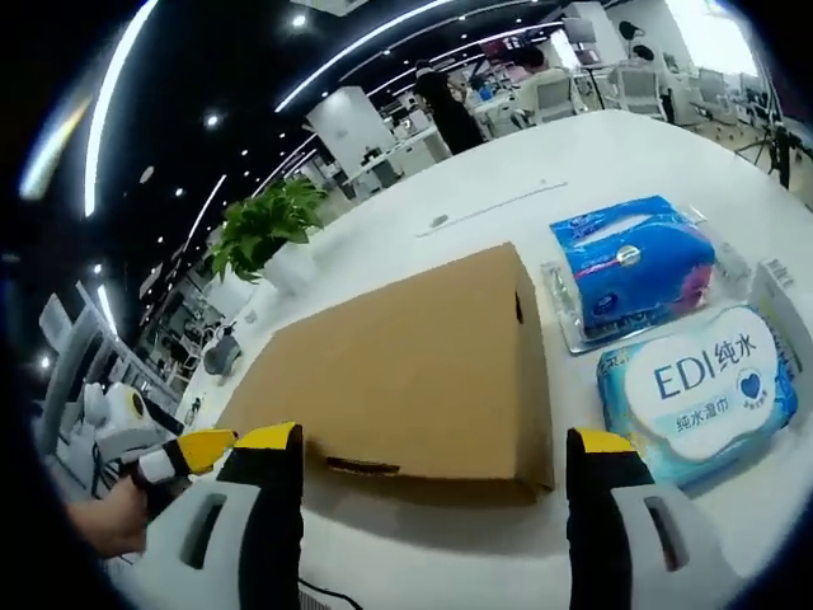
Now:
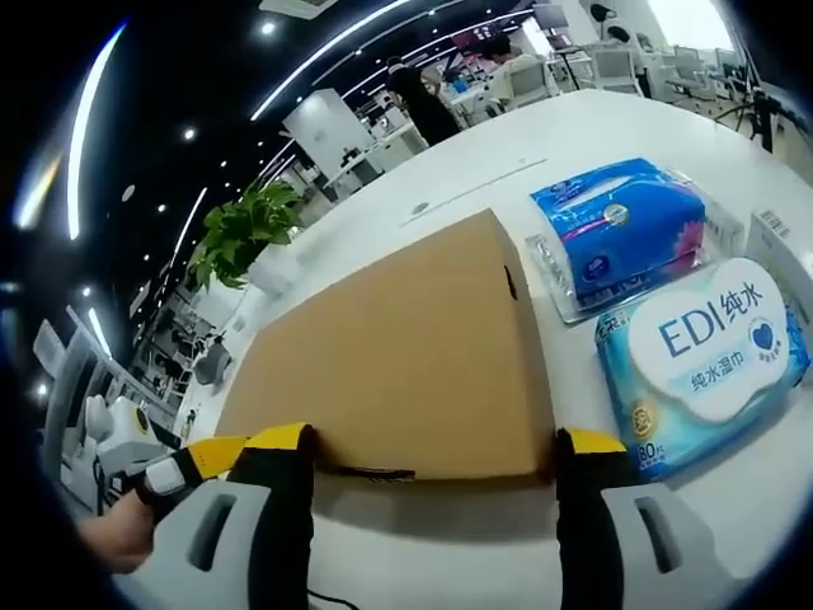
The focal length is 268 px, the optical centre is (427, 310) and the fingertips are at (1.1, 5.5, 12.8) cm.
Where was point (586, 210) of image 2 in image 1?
[600, 248]
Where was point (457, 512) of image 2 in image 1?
[454, 523]
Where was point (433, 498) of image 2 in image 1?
[432, 509]
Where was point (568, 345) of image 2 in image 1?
[571, 373]
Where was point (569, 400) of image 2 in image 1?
[567, 425]
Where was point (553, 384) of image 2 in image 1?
[553, 408]
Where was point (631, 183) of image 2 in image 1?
[647, 224]
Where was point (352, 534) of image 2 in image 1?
[353, 536]
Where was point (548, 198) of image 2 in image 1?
[566, 231]
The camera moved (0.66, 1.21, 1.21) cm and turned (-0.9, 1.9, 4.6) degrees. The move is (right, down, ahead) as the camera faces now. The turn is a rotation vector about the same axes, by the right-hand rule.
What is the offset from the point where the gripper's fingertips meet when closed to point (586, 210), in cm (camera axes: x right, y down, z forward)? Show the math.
Same point in image 1: (600, 248)
Lens distortion: too large to triangulate
Depth ≈ 15.8 cm
Right of the camera ≈ 11.4 cm
Down from the camera ≈ -7.2 cm
From the fingertips = (right, down, depth) − fingertips = (11.4, -7.2, 15.8) − (1.1, 5.5, 12.8) = (10.3, -12.7, 3.0) cm
Between the fingers? no
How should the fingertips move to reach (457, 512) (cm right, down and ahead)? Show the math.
Same point in image 1: (454, 523)
Lens distortion: too large to triangulate
Depth ≈ 13.7 cm
Right of the camera ≈ 2.0 cm
Down from the camera ≈ 13.1 cm
From the fingertips = (right, down, depth) − fingertips = (2.0, 13.1, 13.7) − (1.1, 5.5, 12.8) = (0.9, 7.6, 0.9) cm
Between the fingers? no
